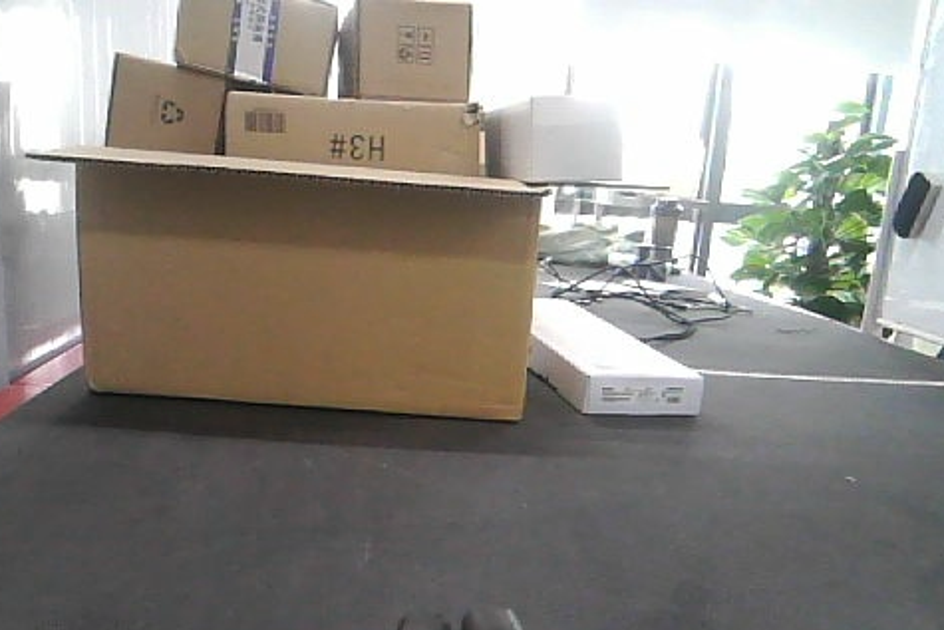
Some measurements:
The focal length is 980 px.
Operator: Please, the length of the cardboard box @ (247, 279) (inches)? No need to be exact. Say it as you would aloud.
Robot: seventeen inches
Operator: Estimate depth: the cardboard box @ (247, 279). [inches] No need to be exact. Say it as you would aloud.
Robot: thirty-eight inches
